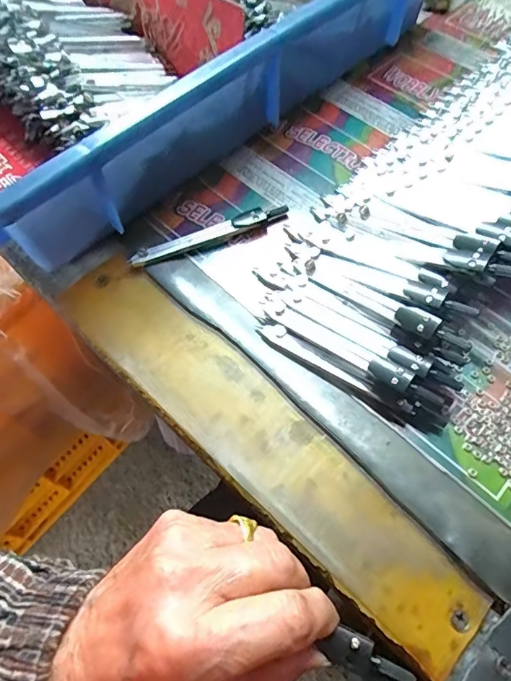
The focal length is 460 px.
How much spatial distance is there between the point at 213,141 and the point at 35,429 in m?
0.433

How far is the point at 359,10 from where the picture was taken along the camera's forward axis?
1.136 ft

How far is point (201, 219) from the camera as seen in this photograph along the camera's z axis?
325 millimetres

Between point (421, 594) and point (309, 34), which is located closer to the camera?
point (421, 594)

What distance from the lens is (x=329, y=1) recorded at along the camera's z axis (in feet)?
1.018

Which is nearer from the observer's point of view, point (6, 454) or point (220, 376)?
point (220, 376)

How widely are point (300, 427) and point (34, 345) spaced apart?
1.275 ft

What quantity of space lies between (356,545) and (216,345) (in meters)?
0.132

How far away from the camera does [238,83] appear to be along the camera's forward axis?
305 mm

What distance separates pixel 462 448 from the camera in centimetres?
24.2

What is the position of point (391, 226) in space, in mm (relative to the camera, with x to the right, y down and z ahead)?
(85, -72, 288)

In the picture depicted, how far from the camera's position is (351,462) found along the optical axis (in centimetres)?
24.1

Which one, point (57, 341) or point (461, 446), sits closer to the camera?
point (461, 446)

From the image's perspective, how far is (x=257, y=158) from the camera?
355 mm

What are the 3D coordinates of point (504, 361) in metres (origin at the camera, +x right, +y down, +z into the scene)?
(0.144, 0.012, 0.267)

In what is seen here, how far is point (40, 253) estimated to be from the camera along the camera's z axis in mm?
282

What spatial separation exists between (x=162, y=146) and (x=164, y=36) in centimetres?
12.5

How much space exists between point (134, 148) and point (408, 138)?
20.2 cm

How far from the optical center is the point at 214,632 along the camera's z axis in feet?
0.508

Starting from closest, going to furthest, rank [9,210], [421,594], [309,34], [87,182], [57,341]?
1. [421,594]
2. [9,210]
3. [87,182]
4. [309,34]
5. [57,341]

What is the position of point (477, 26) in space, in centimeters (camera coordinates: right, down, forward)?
(20.3, -28.7, 42.0)

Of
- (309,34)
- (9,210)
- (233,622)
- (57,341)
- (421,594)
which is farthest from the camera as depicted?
(57,341)

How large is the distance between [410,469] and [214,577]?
0.118 meters
